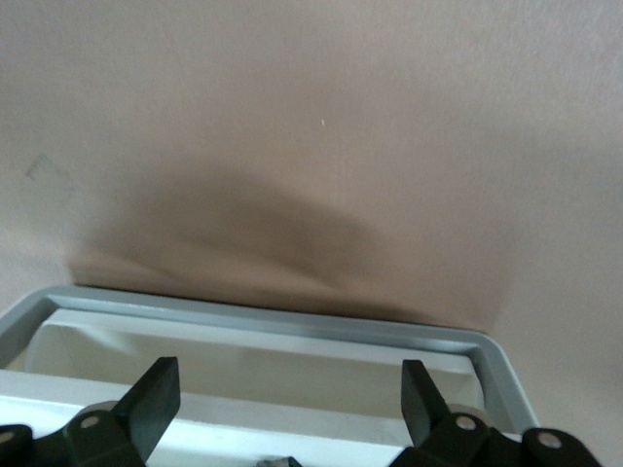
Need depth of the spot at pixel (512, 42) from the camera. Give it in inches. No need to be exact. The spot at pixel (512, 42) sits about 6in away.
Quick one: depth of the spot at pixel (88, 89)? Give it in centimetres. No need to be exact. It's about 18cm away.
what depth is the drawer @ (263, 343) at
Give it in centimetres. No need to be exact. 21cm from the camera.
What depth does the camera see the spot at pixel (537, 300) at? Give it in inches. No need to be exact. The camera is 8in from the spot at pixel (537, 300).
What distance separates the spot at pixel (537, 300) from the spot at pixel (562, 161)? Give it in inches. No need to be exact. I get 3in.
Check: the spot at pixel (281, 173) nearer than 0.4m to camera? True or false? True.
